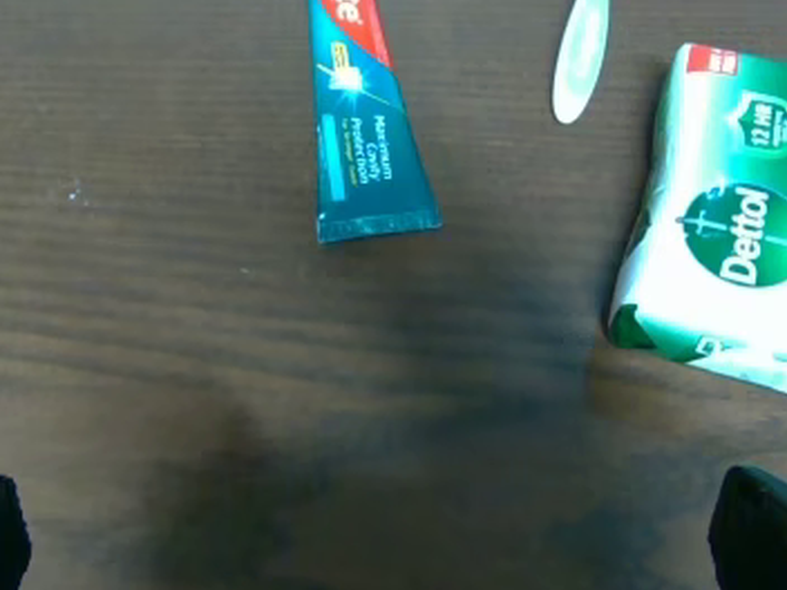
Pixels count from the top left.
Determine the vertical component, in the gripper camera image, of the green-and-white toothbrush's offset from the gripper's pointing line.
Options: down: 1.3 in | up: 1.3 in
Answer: up: 1.3 in
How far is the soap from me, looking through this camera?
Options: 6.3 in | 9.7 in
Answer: 6.3 in
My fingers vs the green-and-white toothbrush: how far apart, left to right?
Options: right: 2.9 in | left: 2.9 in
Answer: right: 2.9 in
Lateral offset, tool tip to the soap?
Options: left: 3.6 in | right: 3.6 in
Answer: right: 3.6 in
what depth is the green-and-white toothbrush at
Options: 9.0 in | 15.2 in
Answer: 9.0 in
